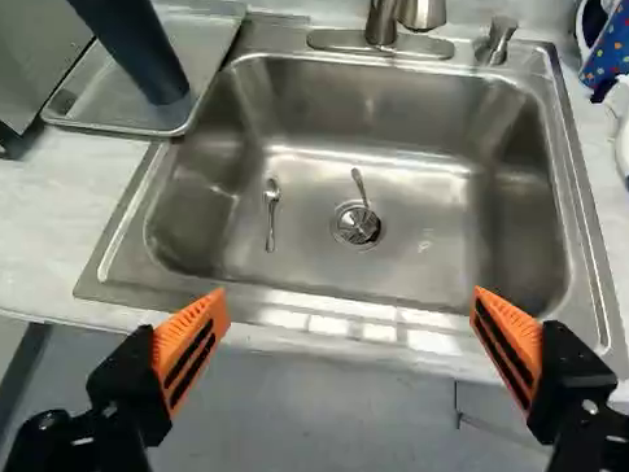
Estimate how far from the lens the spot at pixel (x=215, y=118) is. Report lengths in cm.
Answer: 53.3 cm.
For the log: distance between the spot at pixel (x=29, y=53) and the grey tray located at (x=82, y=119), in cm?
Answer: 10.0 cm.
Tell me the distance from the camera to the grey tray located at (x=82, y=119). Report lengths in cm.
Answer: 50.6 cm.
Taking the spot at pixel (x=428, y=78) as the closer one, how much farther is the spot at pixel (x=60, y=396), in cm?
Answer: 64.3 cm.
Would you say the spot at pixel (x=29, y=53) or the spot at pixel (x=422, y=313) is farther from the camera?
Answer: The spot at pixel (x=29, y=53).
